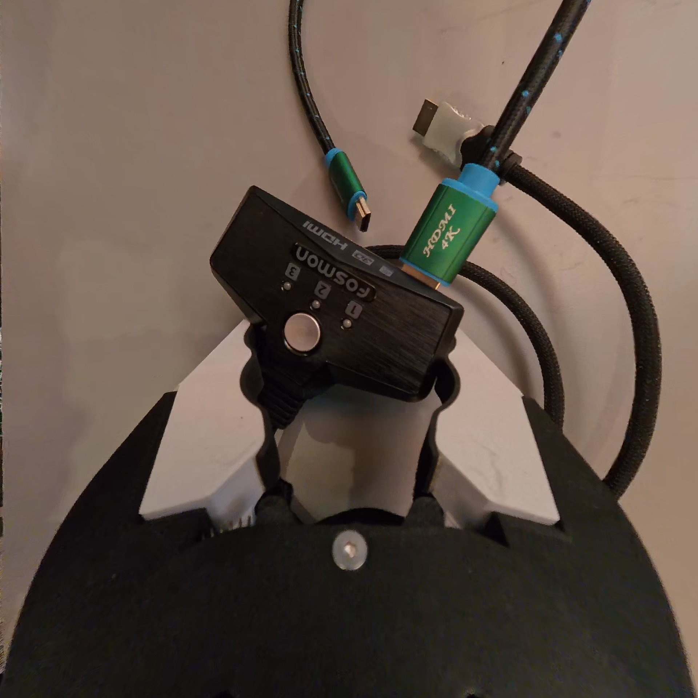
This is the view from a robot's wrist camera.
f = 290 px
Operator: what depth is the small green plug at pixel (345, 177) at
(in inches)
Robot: About 5.6 in
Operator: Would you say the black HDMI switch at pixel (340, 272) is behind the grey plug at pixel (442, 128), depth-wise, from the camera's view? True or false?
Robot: False
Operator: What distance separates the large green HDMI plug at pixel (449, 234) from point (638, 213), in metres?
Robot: About 0.130 m
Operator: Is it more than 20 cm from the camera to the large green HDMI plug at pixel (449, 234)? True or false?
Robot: False
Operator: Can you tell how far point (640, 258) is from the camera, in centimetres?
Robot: About 14.4 cm
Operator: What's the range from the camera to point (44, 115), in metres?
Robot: About 0.178 m
